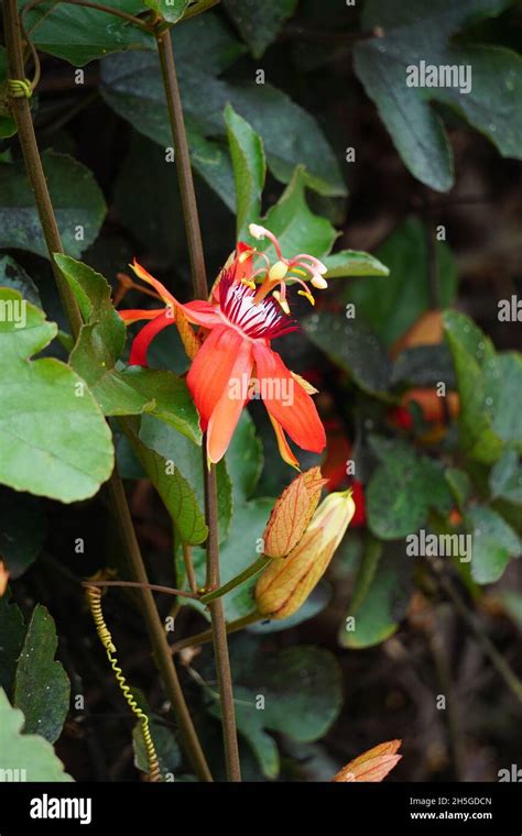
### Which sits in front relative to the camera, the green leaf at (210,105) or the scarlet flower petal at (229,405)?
The scarlet flower petal.

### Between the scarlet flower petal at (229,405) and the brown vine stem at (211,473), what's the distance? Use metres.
0.03 metres.

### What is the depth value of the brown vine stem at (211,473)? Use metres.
0.52 metres.

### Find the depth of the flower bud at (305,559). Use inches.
20 inches.

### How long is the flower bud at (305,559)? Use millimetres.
51 millimetres.

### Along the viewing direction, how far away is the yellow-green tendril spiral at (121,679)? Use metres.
0.53 metres.

